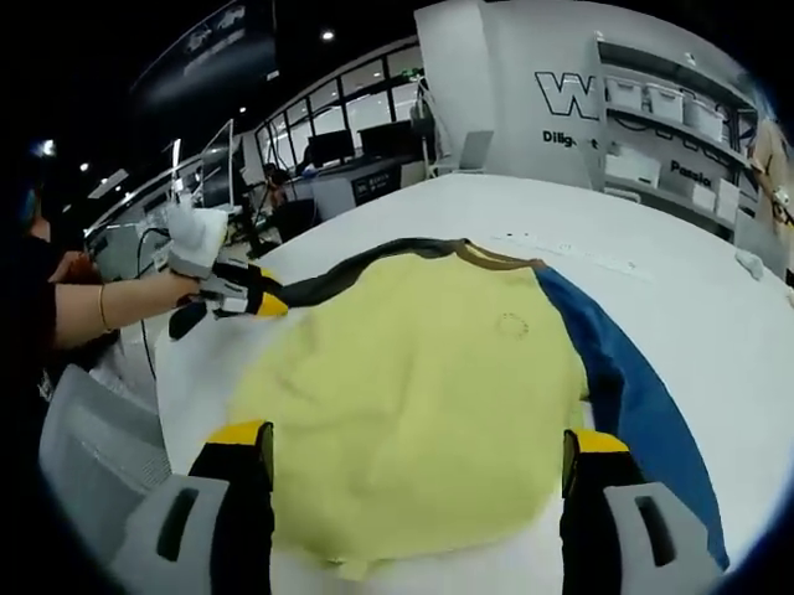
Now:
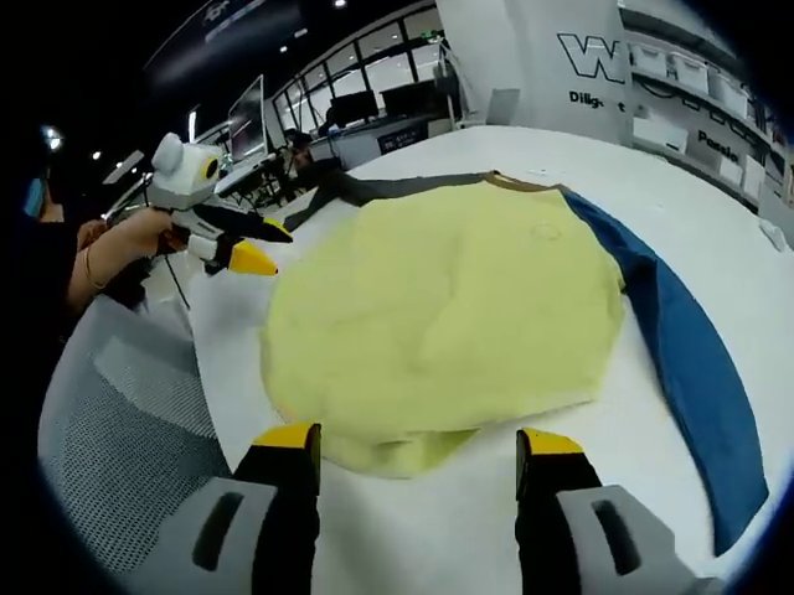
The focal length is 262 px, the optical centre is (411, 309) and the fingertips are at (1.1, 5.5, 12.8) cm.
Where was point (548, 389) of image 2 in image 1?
[490, 523]
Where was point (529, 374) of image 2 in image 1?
[472, 508]
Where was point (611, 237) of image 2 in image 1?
[582, 329]
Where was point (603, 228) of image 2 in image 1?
[575, 317]
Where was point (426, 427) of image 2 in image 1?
[366, 556]
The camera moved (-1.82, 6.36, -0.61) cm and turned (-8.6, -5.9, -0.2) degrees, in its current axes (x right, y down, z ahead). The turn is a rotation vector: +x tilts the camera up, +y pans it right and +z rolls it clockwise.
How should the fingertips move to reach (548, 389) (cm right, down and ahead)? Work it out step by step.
Same point in image 1: (490, 523)
Lens distortion: too large to triangulate
Depth ≈ 13.4 cm
Right of the camera ≈ 8.1 cm
Down from the camera ≈ 4.7 cm
From the fingertips = (right, down, depth) - fingertips = (8.1, 4.7, 13.4) - (1.1, 5.5, 12.8) = (7.0, -0.8, 0.6) cm
Would closing now pinch that exact spot? no
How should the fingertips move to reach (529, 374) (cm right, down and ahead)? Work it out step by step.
Same point in image 1: (472, 508)
Lens distortion: too large to triangulate
Depth ≈ 14.4 cm
Right of the camera ≈ 7.1 cm
Down from the camera ≈ 4.0 cm
From the fingertips = (right, down, depth) - fingertips = (7.1, 4.0, 14.4) - (1.1, 5.5, 12.8) = (6.0, -1.5, 1.6) cm
Would closing now pinch that exact spot? no
